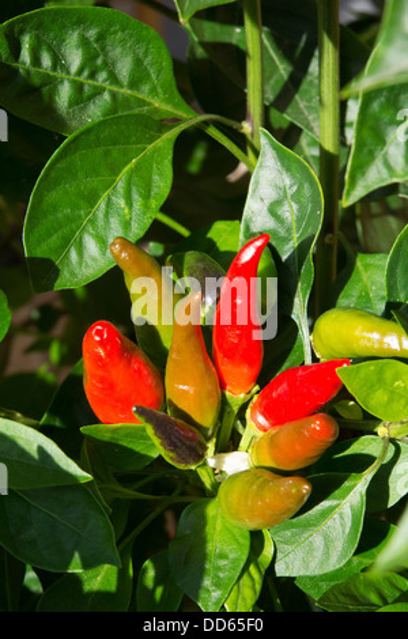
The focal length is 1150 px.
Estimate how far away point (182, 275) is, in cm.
34.3
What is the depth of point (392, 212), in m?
0.45
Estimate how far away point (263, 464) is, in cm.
31.4
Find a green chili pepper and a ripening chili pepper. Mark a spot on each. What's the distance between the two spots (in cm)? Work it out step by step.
Green chili pepper: at (192, 370), depth ≈ 31.1 cm
Ripening chili pepper: at (240, 322), depth ≈ 31.4 cm
Difference across the image ≈ 1.8 cm
Depth difference = 31.4 - 31.1 = 0.3 cm
Distance = √(difference across the image² + depth difference²) = √(1.8² + 0.3²) = 1.8 cm
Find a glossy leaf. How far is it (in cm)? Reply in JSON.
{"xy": [287, 223], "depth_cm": 34.2}
